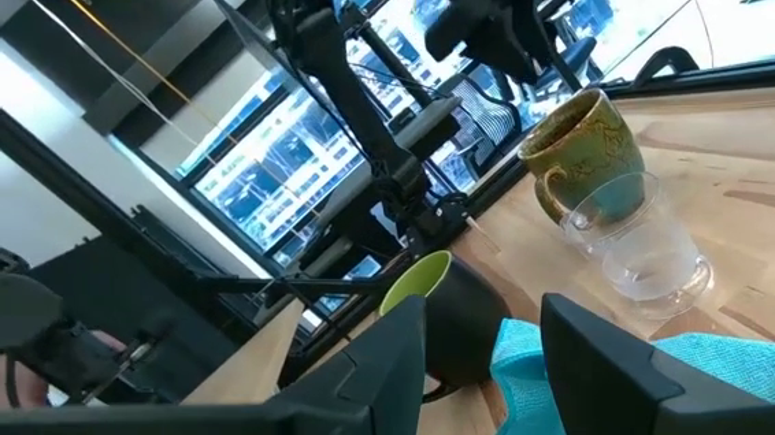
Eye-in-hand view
Which of the cup at pixel (646, 242) or the green-lined dark mug at pixel (467, 308) sits with a smaller gap to the image's lower border?
the green-lined dark mug
If I stand where the camera is, which way do I move my hand to go from the green-lined dark mug at pixel (467, 308) to the cup at pixel (646, 242), left or right?
right
Turn this picture through a full turn: is the cup at pixel (646, 242) then on the left or right of it?
right
Sorting by position in the frame with the lowest in the image listed first, which of the handle at pixel (552, 207) or the green-lined dark mug at pixel (467, 308) comes first?
the green-lined dark mug
Which direction, right or left, in the camera's frame, would you tell someone to slide the handle at pixel (552, 207) so it sits level with the gripper side to side?
left
